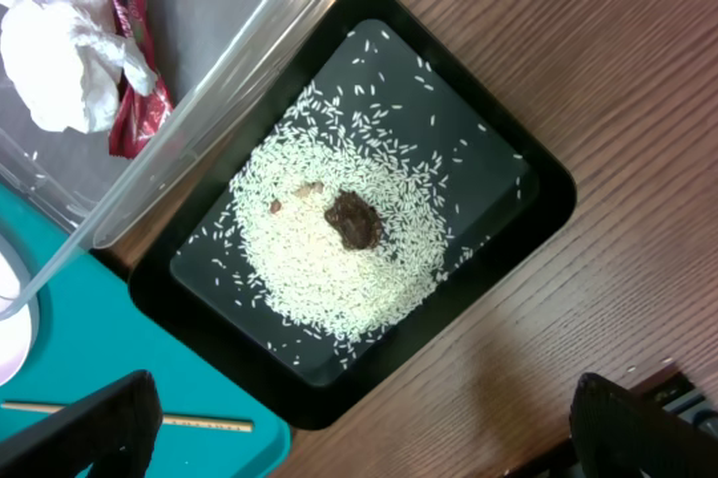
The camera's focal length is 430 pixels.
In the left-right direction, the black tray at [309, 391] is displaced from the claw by 4.7 cm to the left.
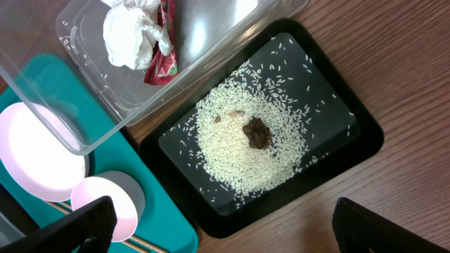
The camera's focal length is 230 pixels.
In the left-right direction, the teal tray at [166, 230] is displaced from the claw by 10.3 cm to the left.
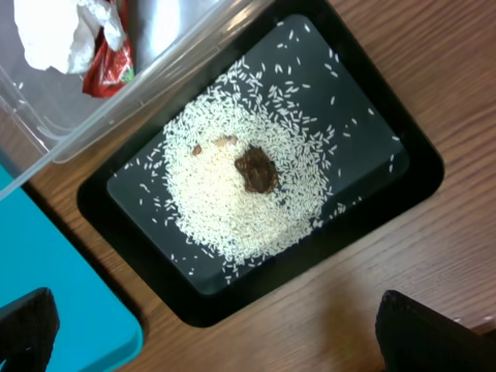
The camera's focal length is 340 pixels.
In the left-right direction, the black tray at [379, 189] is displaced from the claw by 14.6 cm to the right.
